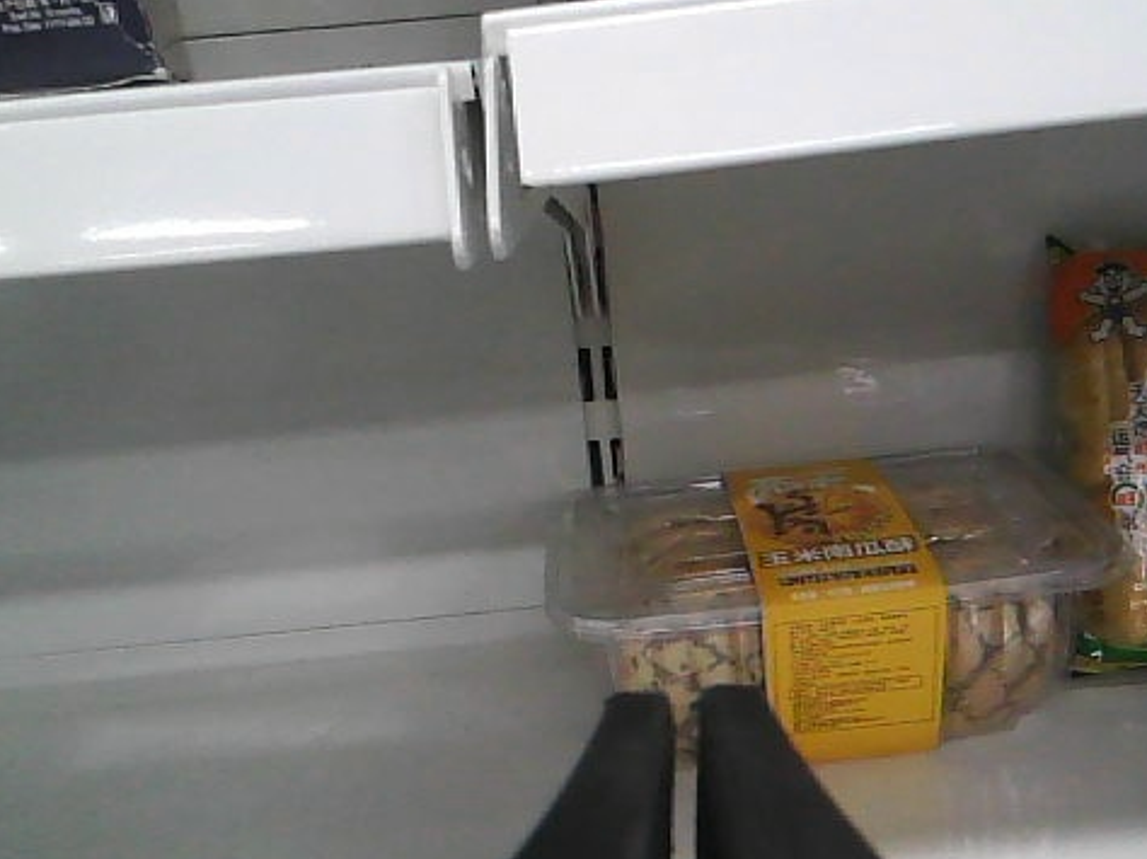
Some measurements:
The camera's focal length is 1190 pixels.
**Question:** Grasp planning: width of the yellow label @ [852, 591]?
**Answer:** 7.1 centimeters

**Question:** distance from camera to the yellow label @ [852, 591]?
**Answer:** 46.7 centimeters

